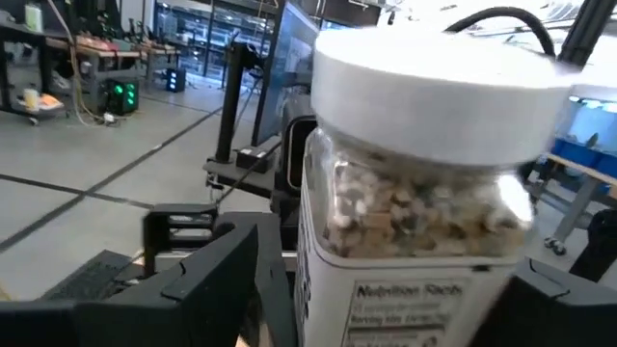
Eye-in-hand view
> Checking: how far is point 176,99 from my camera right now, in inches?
It's roughly 215.9 in from the lens.
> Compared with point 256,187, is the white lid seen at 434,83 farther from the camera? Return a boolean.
False
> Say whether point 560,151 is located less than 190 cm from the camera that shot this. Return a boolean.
False
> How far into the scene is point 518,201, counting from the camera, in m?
Its depth is about 0.059 m.
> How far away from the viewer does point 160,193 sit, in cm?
273.5 cm.
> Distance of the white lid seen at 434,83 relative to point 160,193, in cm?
It comes to 300.6 cm.
